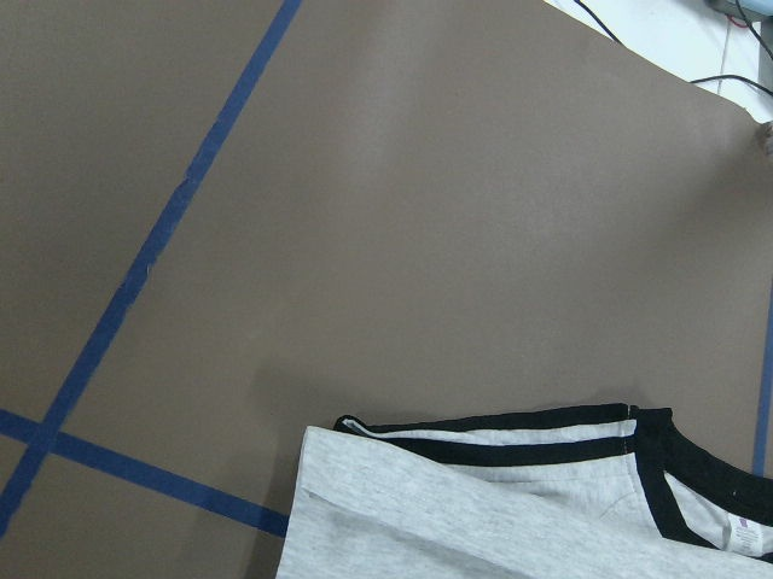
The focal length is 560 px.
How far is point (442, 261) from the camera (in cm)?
33.9
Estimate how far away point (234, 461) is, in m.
0.278
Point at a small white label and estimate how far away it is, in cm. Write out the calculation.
Position in the image: (744, 542)
Edge pixels: (744, 553), (747, 518)
Apparent size = sqrt((747 - 744)^2 + (553 - 518)^2) = 35 px
Actual size ≈ 2.1 cm
Distance from the camera = focal length * actual size / apparent size = 560 * 2.1 / 35 = 33.6 cm
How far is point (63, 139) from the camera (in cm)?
29.5
